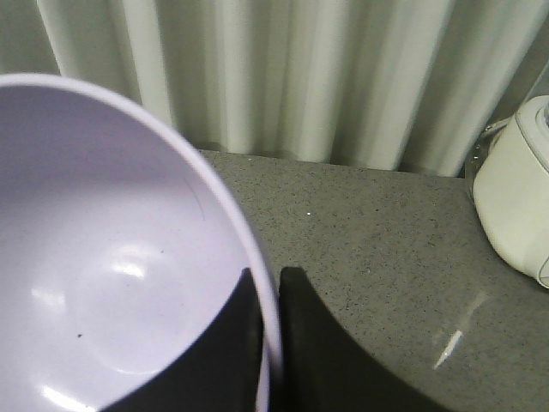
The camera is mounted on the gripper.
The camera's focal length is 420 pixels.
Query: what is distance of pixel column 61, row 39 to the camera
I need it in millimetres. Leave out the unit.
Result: 611
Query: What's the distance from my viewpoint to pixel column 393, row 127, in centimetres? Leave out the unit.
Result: 67.0
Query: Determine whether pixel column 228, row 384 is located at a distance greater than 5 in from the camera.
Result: No.
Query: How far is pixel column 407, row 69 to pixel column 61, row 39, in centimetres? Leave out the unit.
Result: 49.3
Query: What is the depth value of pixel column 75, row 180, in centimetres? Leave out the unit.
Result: 15.9
